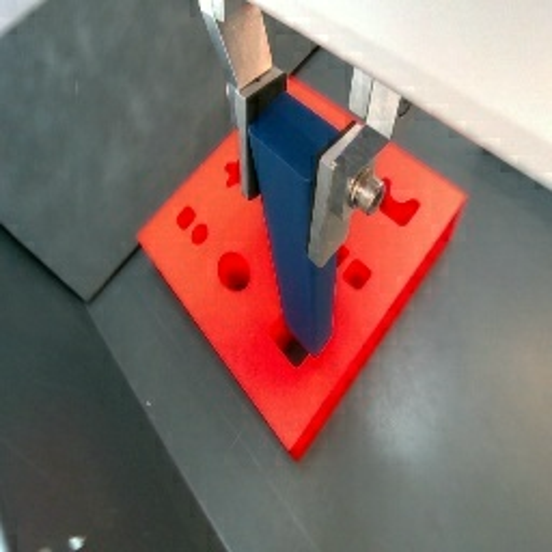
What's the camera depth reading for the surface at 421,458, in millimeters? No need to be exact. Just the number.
271
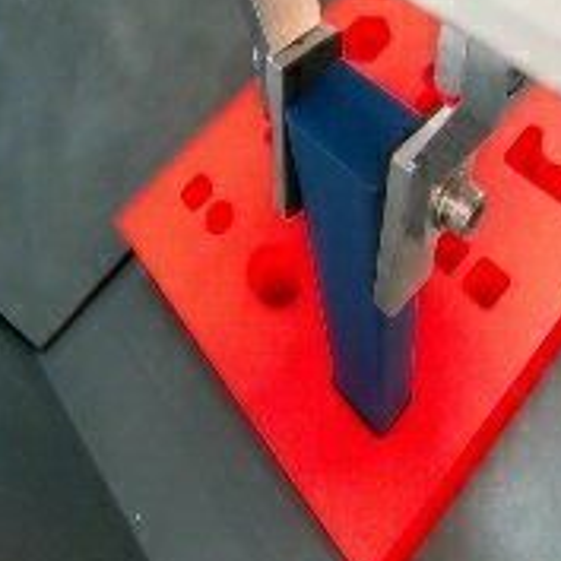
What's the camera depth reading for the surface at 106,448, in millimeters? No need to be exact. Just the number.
318
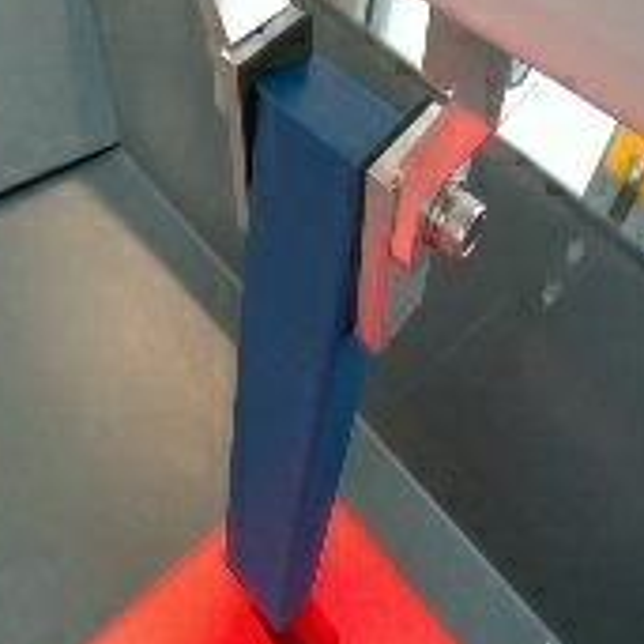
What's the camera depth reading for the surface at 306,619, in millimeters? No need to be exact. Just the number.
255
